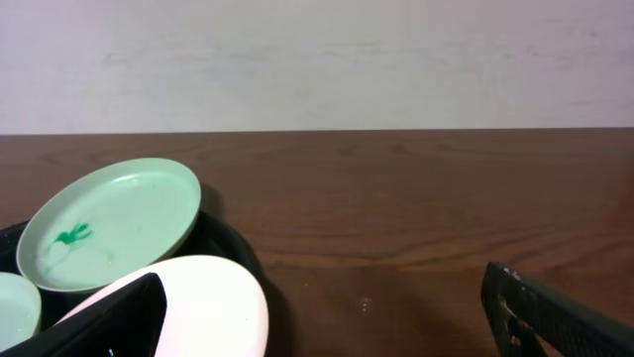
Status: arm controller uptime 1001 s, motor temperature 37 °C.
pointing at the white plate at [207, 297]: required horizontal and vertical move left 0.089 meters, down 0.129 meters
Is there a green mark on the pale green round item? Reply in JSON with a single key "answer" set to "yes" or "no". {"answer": "yes"}
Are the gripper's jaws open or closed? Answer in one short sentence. The gripper's jaws are open.
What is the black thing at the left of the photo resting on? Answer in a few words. The brown wooden surface.
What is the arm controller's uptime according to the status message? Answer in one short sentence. The arm controller's uptime is 1001 s.
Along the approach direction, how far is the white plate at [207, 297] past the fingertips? roughly 0.128 meters
